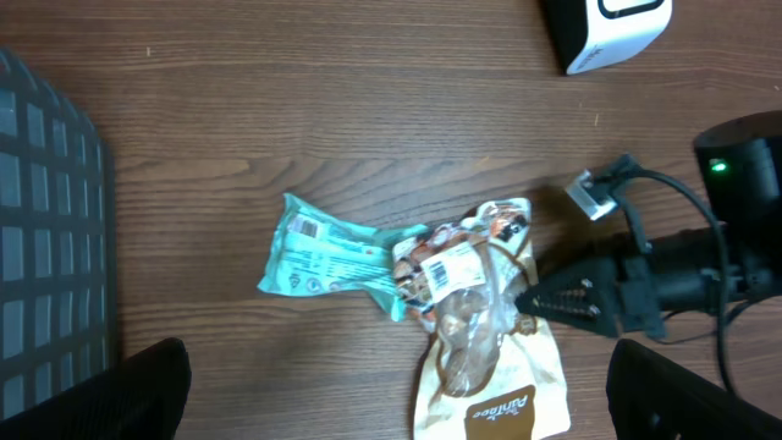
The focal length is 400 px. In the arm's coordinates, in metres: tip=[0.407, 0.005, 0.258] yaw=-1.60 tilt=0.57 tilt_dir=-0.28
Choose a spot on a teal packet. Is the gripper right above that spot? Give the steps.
Teal packet: pixel (330, 256)
Spot straight below the gripper: (344, 288)
Gap right in the picture ≈ -0.013 m
Gap up in the picture ≈ 0.027 m
Picture right, in the arm's axes = (cos(yaw), sin(yaw)) = (cos(-1.60), sin(-1.60)) = (-0.029, -1.000)
Picture up, in the arm's axes = (-sin(yaw), cos(yaw)) = (1.000, -0.029)
Move = gap right * picture right + gap up * picture up = -0.013 * (-0.029, -1.000) + 0.027 * (1.000, -0.029) = (0.027, 0.012) m
Target = tip + move = (0.407, 0.005) + (0.027, 0.012) = (0.434, 0.017) m
Length of the move = sqrt(0.027^2 + 0.012^2) = 0.030 m
Lined up (within 0.02 m)? 0.030 >= 0.02, so no
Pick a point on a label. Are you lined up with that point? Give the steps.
Label: pixel (452, 268)
Spot straight below the gripper: (344, 288)
Gap right in the picture ≈ 0.095 m
Gap up in the picture ≈ 0.018 m
Picture right, in the arm's axes = (cos(yaw), sin(yaw)) = (cos(-1.60), sin(-1.60)) = (-0.029, -1.000)
Picture up, in the arm's axes = (-sin(yaw), cos(yaw)) = (1.000, -0.029)
Move = gap right * picture right + gap up * picture up = 0.095 * (-0.029, -1.000) + 0.018 * (1.000, -0.029) = (0.015, -0.096) m
Target = tip + move = (0.407, 0.005) + (0.015, -0.096) = (0.422, -0.091) m
Length of the move = sqrt(0.015^2 + (-0.096)^2) = 0.097 m
Lined up (within 0.02 m)? 0.097 >= 0.02, so no
